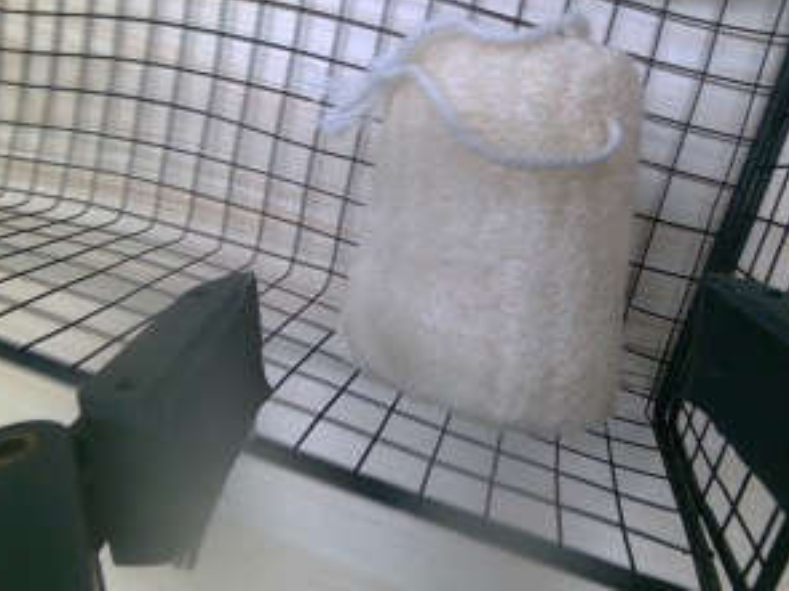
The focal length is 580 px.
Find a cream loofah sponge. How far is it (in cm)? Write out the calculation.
Position in the image: (496, 231)
Opposite edges: (481, 25), (481, 421)
Size in the image = 421 - 25 = 396 px
Physical size ~ 7.4 cm
Distance from the camera = focal length * physical size / size in the image = 580 * 7.4 / 396 = 10.8 cm
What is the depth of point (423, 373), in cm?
11.4
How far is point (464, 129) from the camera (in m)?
0.106
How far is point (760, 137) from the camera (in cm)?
14.9
